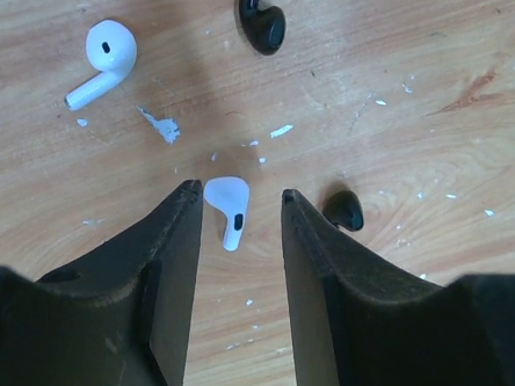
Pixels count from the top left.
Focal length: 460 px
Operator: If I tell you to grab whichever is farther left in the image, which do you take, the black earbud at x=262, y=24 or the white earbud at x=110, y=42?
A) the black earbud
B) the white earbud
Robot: B
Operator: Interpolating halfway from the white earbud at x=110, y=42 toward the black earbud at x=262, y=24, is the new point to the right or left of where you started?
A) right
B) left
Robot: A
